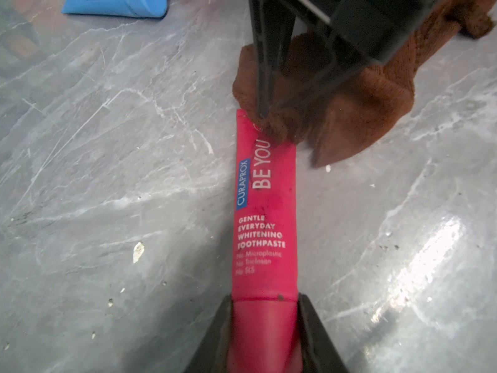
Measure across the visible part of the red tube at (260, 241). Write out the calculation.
Physical size ≈ 3.1 cm
Edge pixels: (233, 241), (296, 241)
Size in pixels = 296 - 233 = 63 px
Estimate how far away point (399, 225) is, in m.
0.12
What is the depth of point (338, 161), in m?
0.14
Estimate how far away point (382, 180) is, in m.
0.13
